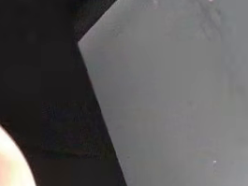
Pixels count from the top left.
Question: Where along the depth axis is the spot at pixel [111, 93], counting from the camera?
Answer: 36.7 inches.

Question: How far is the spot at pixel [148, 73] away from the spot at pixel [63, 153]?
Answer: 18.8 inches.

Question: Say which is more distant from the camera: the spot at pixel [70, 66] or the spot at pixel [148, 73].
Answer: The spot at pixel [148, 73].

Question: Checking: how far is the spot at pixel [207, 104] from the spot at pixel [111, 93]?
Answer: 10.0 inches.

